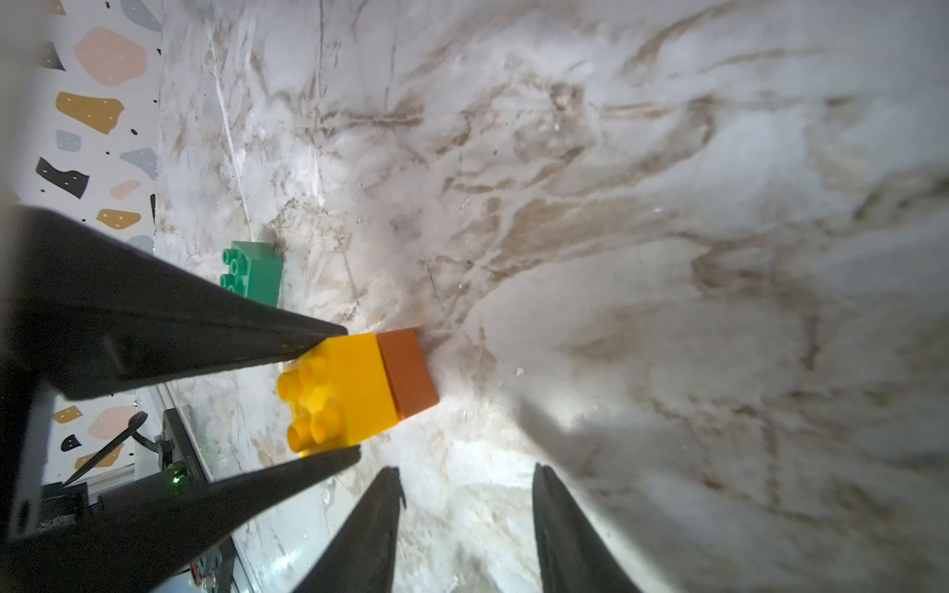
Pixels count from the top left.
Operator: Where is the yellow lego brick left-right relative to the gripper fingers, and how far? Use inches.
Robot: Left by 1.7 in
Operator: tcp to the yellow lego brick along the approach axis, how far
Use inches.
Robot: ~0.8 in
